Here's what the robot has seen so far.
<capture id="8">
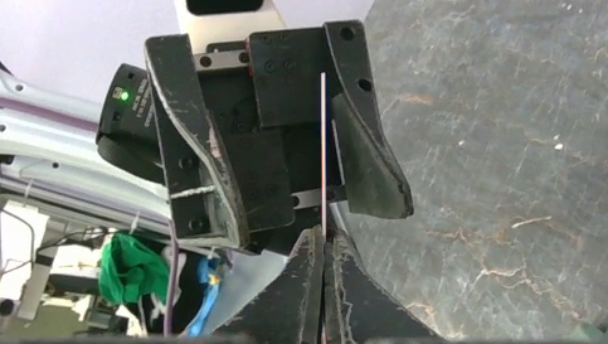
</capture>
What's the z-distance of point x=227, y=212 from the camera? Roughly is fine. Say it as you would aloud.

Twenty-one centimetres

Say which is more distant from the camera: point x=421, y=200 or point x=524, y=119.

Point x=421, y=200

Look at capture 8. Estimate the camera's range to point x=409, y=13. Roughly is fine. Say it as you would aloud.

Sixty-four centimetres

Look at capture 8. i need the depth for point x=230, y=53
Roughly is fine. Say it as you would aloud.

Twenty-eight centimetres

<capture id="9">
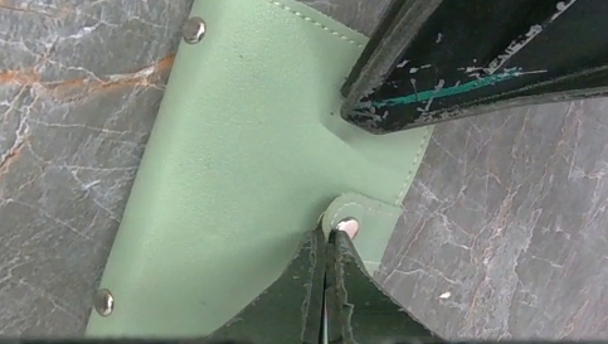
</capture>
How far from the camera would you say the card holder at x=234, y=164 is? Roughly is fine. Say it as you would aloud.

Fifteen centimetres

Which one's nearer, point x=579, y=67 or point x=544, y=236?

Point x=579, y=67

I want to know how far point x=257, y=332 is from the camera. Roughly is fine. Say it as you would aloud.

Eight centimetres

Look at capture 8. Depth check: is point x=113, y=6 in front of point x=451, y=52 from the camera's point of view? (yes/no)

No

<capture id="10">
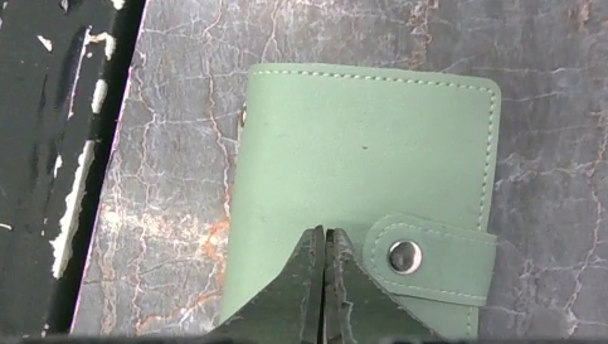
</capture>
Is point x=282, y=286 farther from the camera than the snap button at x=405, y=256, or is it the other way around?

The snap button at x=405, y=256

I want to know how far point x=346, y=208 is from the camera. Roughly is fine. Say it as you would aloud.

Sixteen centimetres

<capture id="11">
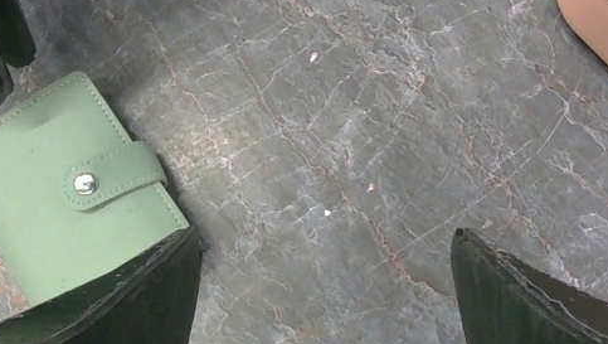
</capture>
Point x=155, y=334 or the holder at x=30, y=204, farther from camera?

The holder at x=30, y=204

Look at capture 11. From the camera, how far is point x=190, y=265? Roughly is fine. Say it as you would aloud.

Fourteen centimetres

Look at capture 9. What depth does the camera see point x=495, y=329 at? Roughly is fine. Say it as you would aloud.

Twenty-four centimetres

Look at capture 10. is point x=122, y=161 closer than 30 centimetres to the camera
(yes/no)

Yes

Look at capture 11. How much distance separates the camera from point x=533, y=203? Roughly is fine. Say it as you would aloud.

Twenty-six centimetres

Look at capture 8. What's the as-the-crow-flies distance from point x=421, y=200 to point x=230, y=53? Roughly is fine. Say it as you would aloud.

Twenty-six centimetres

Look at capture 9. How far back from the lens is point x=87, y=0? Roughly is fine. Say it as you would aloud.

Thirteen centimetres

